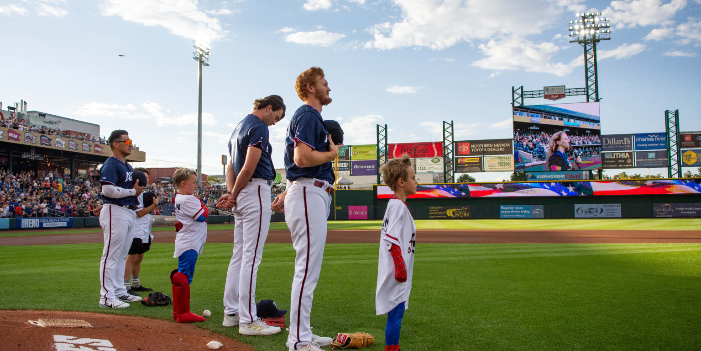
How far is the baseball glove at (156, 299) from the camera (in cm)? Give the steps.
Endpoints: (141, 301), (171, 300)
Actual span ≈ 33.3 cm
Span in pixels = √((171 - 141)² + (301 - 300)²) = 30 px
Focal length ≈ 400 px
Depth = focal length × actual span / span in pixels = 400 × 33.3 / 30 = 444.0 cm
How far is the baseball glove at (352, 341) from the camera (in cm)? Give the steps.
Endpoints: (332, 341), (374, 339)
Actual span ≈ 30.4 cm
Span in pixels = √((374 - 332)² + (341 - 339)²) = 42 px
Depth = focal length × actual span / span in pixels = 400 × 30.4 / 42 = 289.5 cm
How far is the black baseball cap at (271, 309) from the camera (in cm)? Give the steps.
Endpoints: (256, 311), (287, 310)
Actual span ≈ 27.2 cm
Span in pixels = √((287 - 256)² + (311 - 310)²) = 31 px
Depth = focal length × actual span / span in pixels = 400 × 27.2 / 31 = 351.0 cm
